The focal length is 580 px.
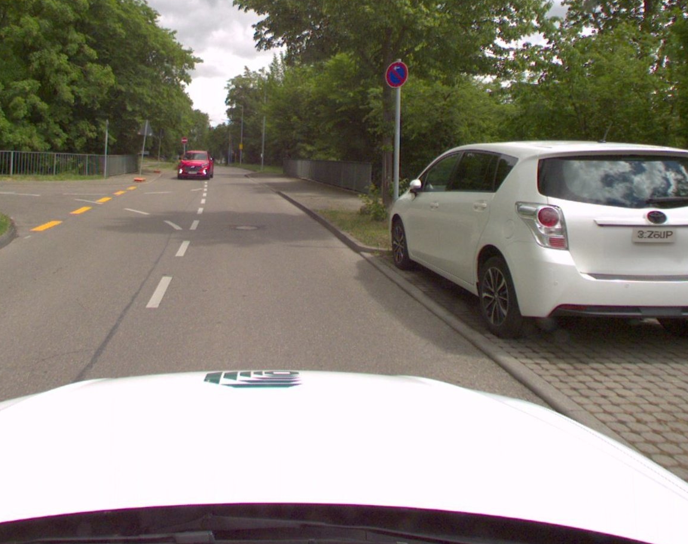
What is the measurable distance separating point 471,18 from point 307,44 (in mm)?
3422

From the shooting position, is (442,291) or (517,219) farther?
(442,291)

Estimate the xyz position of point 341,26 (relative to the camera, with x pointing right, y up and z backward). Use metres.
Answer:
(-0.04, 4.71, -10.88)

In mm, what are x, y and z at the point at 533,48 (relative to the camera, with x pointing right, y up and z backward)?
(4084, 4826, -12868)

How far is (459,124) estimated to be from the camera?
17.2 m

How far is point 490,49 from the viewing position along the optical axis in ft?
36.0

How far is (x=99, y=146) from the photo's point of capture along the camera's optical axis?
3025cm

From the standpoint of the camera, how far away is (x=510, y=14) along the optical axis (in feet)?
33.9

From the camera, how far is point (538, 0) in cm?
1031

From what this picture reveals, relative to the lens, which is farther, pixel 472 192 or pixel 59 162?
pixel 59 162

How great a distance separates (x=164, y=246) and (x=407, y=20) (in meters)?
5.59

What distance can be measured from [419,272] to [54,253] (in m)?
5.30

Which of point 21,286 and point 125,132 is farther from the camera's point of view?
point 125,132

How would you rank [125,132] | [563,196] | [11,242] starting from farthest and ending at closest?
1. [125,132]
2. [11,242]
3. [563,196]

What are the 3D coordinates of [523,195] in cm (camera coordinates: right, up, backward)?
(135, 61, -476)

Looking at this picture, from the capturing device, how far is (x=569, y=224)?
15.3ft

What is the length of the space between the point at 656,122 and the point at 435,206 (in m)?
6.74

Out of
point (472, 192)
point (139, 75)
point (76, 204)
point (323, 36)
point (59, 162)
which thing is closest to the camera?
point (472, 192)

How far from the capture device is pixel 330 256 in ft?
29.2

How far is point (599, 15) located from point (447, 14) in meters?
26.2

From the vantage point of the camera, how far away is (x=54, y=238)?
954 cm

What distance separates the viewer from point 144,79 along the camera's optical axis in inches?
1196

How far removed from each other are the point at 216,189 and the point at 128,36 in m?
11.4
